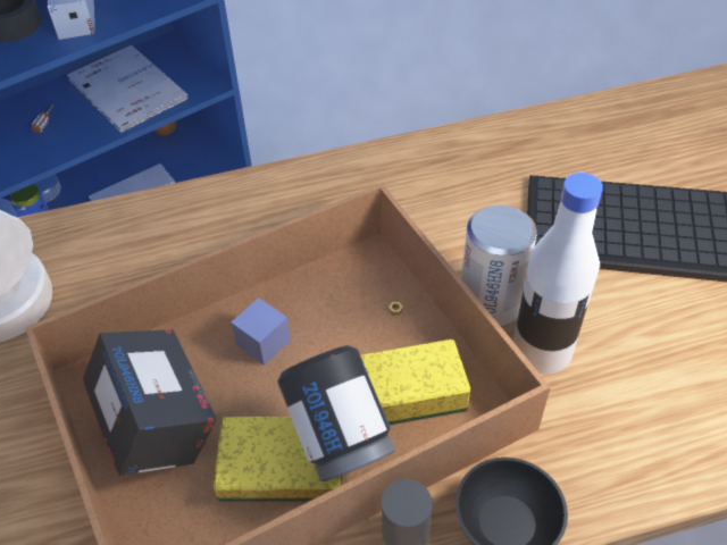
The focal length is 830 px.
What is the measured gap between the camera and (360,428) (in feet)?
2.24

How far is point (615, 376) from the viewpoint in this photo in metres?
0.83

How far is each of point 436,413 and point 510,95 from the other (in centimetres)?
147.0

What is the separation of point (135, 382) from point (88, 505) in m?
0.11

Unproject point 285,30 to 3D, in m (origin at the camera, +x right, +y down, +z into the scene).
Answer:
(-0.220, -0.686, 2.332)

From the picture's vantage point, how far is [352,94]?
84.04 inches

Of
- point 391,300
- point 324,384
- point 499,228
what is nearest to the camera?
point 324,384

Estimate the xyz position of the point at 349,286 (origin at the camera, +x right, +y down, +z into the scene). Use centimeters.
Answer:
(-1.6, 1.6, 90.9)

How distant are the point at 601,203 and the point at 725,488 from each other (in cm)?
34.6

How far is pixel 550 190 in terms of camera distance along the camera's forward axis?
0.98 metres

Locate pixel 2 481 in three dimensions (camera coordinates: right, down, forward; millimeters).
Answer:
(-342, 199, 767)

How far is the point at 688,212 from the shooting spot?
952 millimetres

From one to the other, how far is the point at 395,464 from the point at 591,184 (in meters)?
0.28

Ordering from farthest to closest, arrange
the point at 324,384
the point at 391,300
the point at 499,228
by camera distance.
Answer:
1. the point at 391,300
2. the point at 499,228
3. the point at 324,384

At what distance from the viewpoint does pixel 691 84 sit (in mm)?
1126

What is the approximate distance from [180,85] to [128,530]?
1.25 meters

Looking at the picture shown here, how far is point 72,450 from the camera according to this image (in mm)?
704

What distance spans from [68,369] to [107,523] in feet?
0.62

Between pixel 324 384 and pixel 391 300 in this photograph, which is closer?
pixel 324 384

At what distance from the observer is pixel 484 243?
30.95 inches

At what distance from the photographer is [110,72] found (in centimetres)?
180.6
